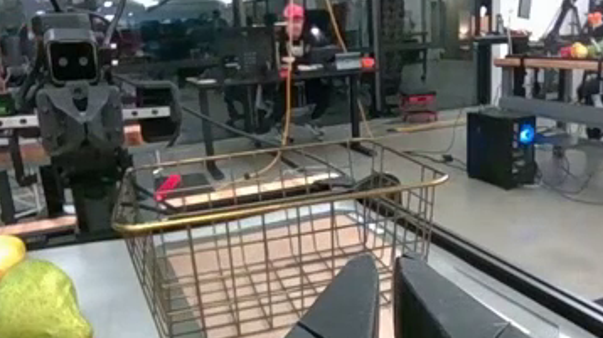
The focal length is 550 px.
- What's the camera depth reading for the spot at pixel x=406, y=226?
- around 0.69 metres
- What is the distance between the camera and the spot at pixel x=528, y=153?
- around 3.37 metres
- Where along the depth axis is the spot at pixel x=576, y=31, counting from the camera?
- around 3.36 metres
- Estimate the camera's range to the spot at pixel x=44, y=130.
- around 0.53 metres
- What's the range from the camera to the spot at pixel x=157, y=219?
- around 0.76 metres
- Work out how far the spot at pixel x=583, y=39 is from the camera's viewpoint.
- around 3.22 metres
